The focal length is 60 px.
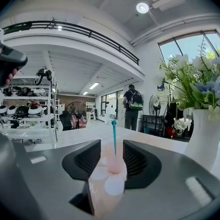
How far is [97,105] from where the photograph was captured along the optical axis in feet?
19.577

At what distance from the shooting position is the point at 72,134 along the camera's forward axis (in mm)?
522

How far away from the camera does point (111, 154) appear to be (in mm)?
292

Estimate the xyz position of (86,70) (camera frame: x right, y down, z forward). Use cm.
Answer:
(-100.6, -169.6, 240.1)

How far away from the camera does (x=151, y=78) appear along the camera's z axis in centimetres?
234.6

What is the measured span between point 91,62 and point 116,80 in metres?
1.939

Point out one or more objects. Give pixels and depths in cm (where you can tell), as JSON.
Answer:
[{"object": "pale petal-shaped mat", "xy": [114, 185]}, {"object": "small translucent pink cup", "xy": [114, 162], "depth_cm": 23.2}, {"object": "thin teal star stick", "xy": [114, 137]}]

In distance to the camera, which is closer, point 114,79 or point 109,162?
point 109,162

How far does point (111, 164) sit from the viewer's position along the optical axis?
220mm

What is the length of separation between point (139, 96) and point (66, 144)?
60.52 inches

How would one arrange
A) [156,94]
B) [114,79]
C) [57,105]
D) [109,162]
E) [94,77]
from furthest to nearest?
[57,105] > [114,79] > [94,77] > [156,94] > [109,162]

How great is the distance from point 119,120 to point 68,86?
4211mm

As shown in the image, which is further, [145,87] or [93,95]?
[93,95]

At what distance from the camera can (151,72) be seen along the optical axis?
2317mm

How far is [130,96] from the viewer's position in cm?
155.1

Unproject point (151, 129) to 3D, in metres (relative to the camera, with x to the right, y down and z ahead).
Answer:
(1.528, 0.717, 2.082)

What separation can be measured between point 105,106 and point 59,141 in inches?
210.41

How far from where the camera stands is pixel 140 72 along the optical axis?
244.7cm
